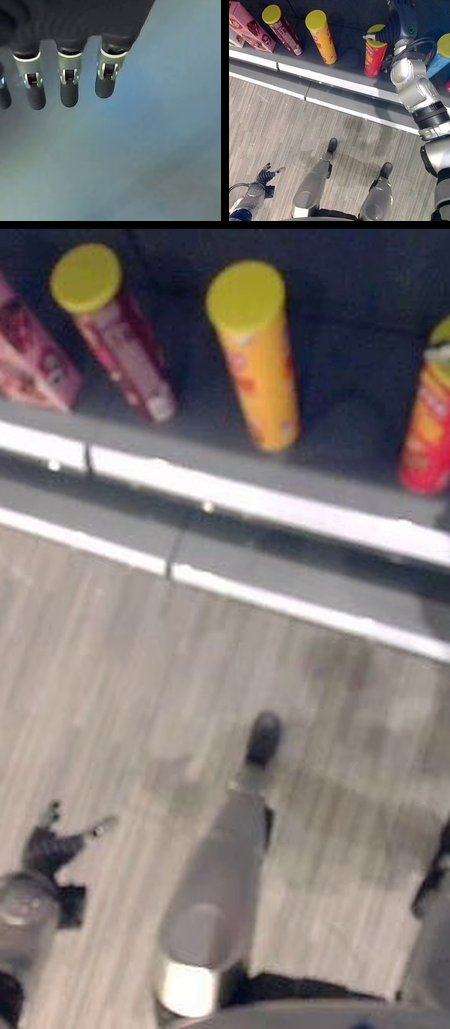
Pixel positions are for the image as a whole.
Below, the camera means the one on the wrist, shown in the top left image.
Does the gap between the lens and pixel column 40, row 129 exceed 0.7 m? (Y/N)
N
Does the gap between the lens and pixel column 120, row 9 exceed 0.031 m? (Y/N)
Y
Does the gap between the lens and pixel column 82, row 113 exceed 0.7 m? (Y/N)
N
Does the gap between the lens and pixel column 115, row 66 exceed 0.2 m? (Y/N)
N
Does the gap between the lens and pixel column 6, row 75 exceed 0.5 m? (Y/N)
N
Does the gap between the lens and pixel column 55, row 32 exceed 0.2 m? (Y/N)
N
